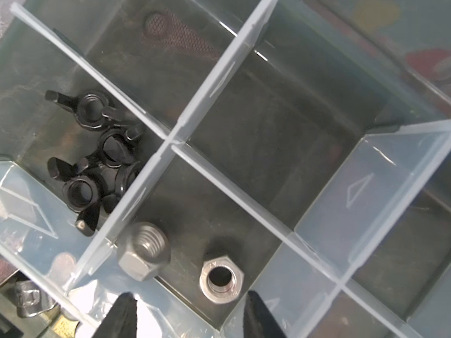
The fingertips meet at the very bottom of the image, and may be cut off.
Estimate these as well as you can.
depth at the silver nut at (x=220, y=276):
5.8 inches
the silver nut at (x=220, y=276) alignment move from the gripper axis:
Right: 0.6 inches / down: 1.2 inches
